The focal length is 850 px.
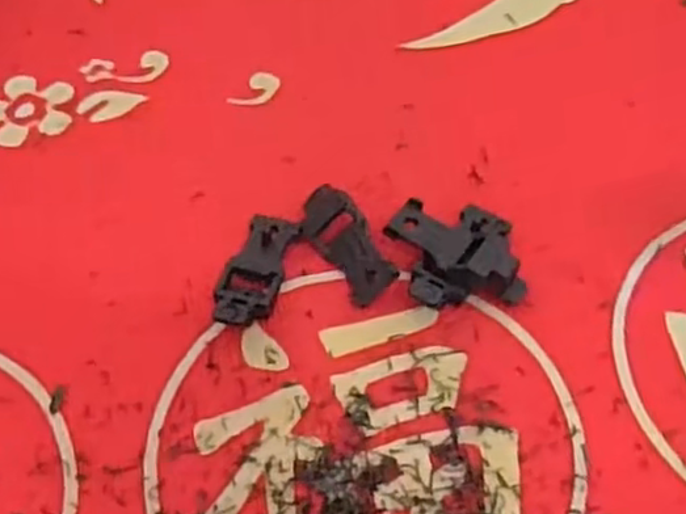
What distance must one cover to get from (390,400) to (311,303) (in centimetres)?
4.9

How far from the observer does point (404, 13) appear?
421 millimetres

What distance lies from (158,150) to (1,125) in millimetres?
73

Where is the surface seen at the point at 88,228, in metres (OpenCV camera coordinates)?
(-0.103, -0.011, 0.342)

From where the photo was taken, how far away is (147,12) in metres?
0.423

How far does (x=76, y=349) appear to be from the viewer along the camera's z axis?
0.306m

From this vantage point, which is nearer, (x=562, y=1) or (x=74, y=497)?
(x=74, y=497)

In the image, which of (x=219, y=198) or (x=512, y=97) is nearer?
(x=219, y=198)

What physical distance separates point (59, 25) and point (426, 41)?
0.180m

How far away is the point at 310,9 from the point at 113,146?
0.410ft

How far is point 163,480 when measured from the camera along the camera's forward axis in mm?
276

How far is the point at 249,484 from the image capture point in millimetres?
276

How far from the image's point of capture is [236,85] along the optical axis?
1.276 feet

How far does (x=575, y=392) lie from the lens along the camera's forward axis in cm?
29.4

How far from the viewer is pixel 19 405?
0.294 m

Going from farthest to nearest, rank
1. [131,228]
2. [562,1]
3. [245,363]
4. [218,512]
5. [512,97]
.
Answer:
[562,1], [512,97], [131,228], [245,363], [218,512]

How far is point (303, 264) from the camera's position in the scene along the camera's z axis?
32.7cm

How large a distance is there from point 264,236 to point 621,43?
0.202m

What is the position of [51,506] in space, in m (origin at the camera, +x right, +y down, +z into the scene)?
(-0.093, 0.080, 0.272)

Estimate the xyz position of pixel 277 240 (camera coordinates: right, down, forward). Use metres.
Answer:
(-0.025, -0.006, 0.327)

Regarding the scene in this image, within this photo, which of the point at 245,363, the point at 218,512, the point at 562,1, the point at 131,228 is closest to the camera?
the point at 218,512

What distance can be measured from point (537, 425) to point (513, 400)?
1.1 cm

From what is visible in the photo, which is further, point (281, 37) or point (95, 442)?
point (281, 37)
